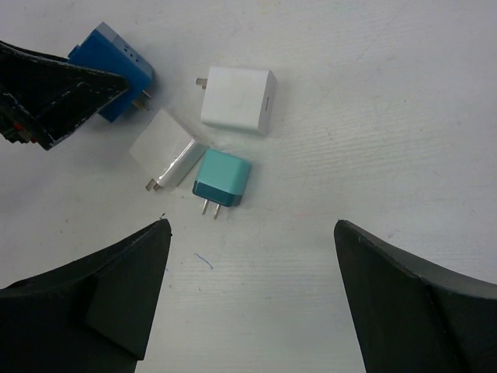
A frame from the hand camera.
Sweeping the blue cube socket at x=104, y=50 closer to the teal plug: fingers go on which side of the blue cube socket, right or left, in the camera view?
left
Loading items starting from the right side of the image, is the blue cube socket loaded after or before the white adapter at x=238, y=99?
after
